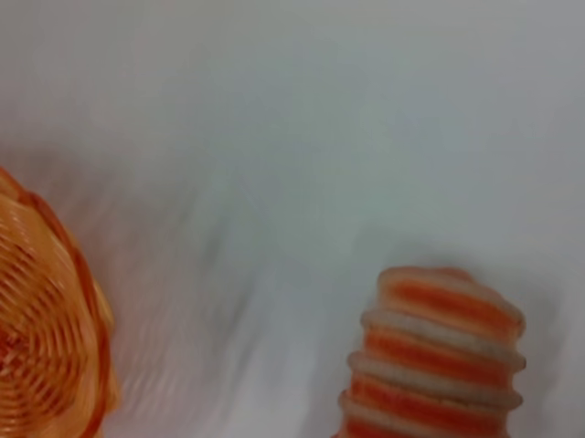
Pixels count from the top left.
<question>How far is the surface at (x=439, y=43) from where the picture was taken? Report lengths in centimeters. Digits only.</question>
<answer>24.8</answer>
